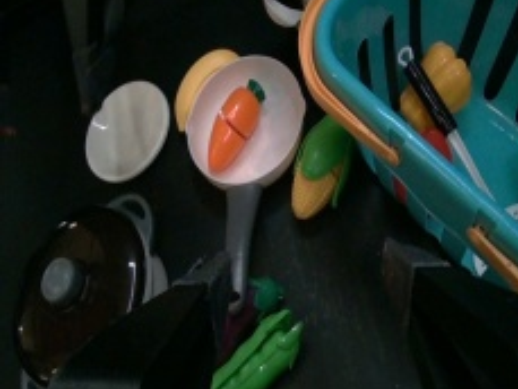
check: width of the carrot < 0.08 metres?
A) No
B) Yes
B)

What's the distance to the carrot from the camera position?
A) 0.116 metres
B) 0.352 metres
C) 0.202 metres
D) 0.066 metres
B)

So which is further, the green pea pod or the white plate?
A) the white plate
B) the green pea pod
A)

